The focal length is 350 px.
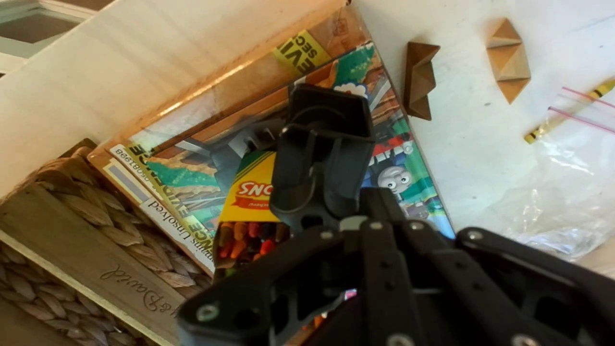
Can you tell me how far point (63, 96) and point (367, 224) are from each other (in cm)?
32.8

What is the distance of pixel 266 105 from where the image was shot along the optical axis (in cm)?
26.0

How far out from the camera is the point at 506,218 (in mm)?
322

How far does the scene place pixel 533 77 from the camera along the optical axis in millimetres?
302

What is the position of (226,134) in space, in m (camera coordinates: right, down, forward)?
(-0.065, -0.031, 0.274)

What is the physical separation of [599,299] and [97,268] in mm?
320

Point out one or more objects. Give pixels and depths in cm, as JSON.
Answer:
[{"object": "plastic bag", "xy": [552, 206], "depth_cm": 32.7}]

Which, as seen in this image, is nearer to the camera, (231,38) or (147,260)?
(231,38)

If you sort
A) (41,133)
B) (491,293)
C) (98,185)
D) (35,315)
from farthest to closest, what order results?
1. (35,315)
2. (41,133)
3. (98,185)
4. (491,293)

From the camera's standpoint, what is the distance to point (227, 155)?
0.930 ft

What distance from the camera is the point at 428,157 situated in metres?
0.350

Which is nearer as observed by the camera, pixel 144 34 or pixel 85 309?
pixel 144 34

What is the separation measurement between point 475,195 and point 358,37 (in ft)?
0.749

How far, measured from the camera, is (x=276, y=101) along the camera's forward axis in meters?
0.258

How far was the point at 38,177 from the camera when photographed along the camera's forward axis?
0.281 metres

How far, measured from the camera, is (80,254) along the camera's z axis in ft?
0.923

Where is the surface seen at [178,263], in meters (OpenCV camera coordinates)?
(-0.135, 0.091, 0.361)

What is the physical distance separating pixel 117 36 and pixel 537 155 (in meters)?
0.392
